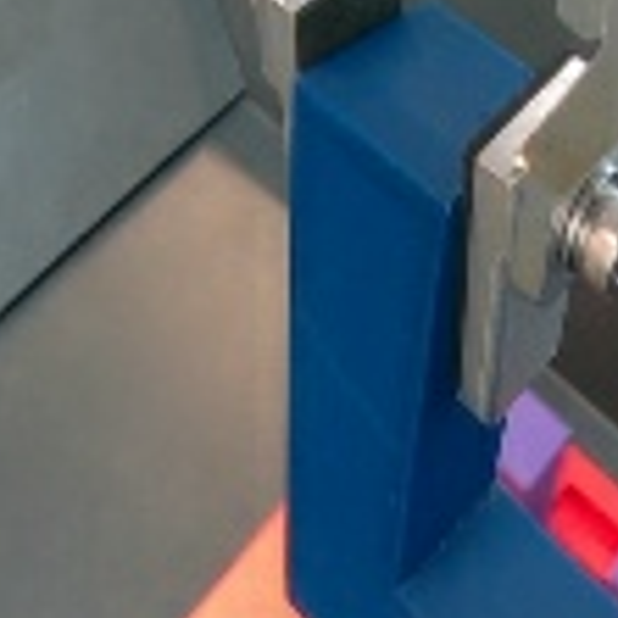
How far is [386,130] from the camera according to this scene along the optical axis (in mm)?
126

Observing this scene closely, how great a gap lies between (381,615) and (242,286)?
0.385m

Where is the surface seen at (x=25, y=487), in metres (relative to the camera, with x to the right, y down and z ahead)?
(-0.155, 0.074, 0.482)

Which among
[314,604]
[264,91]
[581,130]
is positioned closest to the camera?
[581,130]

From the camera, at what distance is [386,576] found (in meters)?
0.158

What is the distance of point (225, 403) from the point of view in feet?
1.645

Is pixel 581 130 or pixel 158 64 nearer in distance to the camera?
pixel 581 130

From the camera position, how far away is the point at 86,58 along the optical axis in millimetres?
571

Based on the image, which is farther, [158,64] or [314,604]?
[158,64]

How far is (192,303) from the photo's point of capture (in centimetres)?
53.7

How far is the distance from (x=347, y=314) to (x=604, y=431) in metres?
0.387

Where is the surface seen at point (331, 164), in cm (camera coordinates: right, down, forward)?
(0.4, -1.6, 13.2)

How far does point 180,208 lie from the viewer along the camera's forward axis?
575mm

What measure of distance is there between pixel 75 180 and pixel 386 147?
1.527 ft

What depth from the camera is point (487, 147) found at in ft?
0.381

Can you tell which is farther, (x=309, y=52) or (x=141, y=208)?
(x=141, y=208)

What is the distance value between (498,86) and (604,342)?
37.3cm

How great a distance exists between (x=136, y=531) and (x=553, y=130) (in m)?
0.388

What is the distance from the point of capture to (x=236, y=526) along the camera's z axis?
46.3 cm

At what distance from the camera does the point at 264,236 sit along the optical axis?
0.559 meters

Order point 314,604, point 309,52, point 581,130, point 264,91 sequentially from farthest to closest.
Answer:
point 264,91
point 314,604
point 309,52
point 581,130

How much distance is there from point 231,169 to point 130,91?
0.236 feet

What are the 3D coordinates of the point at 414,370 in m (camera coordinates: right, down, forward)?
(0.016, 0.007, 0.132)
